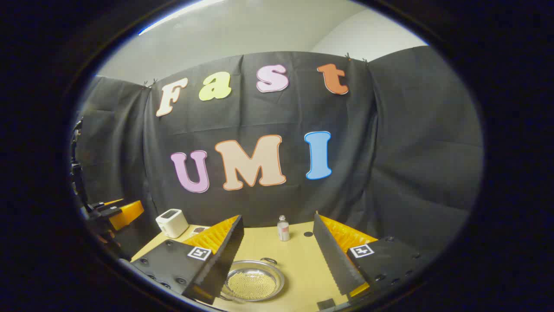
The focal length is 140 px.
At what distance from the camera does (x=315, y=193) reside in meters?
0.844

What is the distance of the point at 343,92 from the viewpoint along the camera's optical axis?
79.3cm

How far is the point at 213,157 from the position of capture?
2.433ft

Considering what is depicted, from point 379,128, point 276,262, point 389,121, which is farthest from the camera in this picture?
point 379,128

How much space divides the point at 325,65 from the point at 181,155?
123.0 cm

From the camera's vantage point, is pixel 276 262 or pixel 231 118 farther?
pixel 231 118

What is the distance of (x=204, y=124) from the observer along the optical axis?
28.12 inches

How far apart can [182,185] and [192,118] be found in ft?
1.597

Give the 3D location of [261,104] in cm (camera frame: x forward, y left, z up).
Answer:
(75.0, 9.6, 36.5)

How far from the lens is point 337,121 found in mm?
809

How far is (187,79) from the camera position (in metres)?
0.661

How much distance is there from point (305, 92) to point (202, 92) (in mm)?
659

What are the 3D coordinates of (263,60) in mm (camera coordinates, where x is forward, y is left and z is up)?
(729, 100, 786)

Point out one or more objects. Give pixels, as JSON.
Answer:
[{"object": "pot", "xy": [252, 284]}]

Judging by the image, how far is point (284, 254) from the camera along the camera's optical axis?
540 millimetres

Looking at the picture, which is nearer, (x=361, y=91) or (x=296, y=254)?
(x=296, y=254)

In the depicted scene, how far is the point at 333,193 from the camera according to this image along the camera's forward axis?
0.834 meters

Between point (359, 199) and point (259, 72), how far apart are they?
124.4 centimetres
